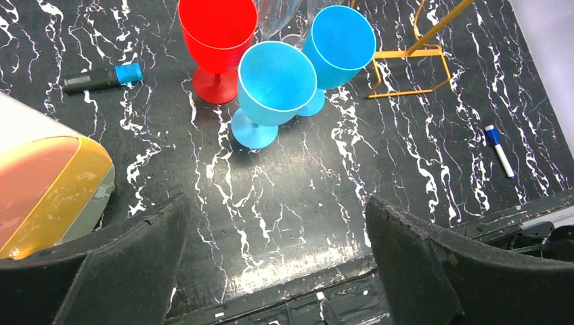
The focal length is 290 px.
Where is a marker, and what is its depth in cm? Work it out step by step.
Position in the image: (493, 135)
Edge pixels: (488, 125), (514, 176)
Span in pixels = √((514 - 488)² + (176 - 125)²) = 57 px
True span ≈ 11.1 cm
Depth = focal length · true span / span in pixels = 290 · 11.1 / 57 = 56.5 cm
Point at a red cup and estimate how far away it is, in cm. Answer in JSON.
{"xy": [218, 22], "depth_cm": 35.8}
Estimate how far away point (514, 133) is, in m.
0.60
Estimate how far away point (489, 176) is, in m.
0.56
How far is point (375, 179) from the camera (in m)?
0.50
